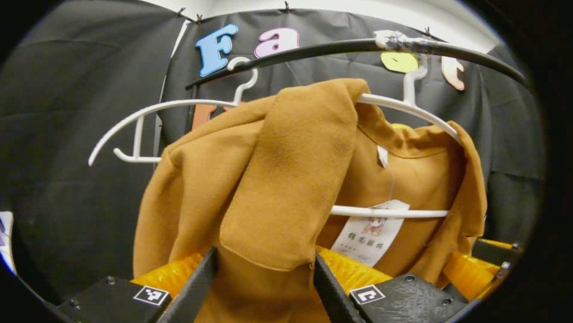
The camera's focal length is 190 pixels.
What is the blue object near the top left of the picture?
A letter F
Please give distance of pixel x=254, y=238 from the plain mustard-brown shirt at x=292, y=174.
4.4cm.
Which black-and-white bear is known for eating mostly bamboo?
Giant panda
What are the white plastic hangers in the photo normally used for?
Hanging up clothes
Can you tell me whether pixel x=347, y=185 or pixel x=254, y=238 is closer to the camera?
Pixel x=254, y=238.
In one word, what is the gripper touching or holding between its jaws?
Clothing
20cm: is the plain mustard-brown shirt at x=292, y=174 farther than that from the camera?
No.
